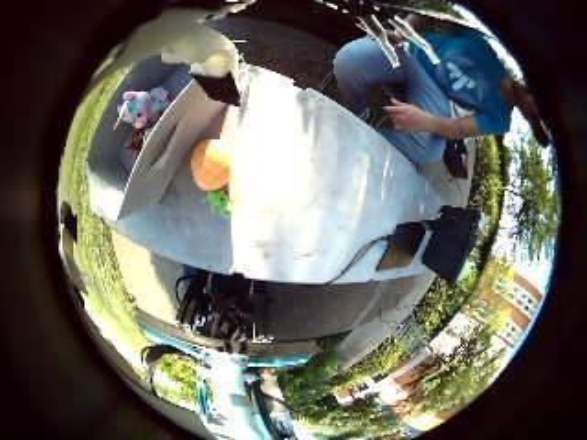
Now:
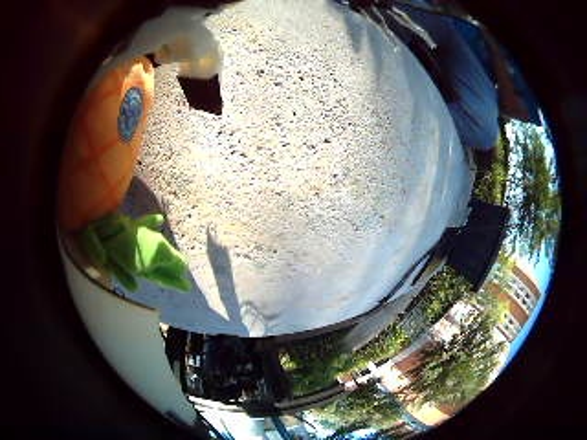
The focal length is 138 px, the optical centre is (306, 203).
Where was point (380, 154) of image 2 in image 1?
[315, 176]
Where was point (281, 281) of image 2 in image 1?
[273, 228]
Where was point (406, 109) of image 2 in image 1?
[332, 153]
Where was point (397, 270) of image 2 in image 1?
[347, 245]
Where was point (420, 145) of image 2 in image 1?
[345, 169]
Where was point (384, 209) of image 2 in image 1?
[321, 200]
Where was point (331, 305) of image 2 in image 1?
[300, 256]
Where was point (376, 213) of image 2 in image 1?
[317, 201]
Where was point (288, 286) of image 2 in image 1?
[276, 232]
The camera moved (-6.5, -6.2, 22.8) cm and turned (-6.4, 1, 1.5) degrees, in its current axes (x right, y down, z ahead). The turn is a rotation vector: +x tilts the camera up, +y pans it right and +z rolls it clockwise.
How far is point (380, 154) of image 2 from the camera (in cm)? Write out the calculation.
In image 1: (315, 176)
Lens distortion: too large to triangulate
Estimated depth ≈ 13.6 cm
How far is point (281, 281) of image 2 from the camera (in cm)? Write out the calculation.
In image 1: (273, 228)
Lens distortion: too large to triangulate
Estimated depth ≈ 14.7 cm
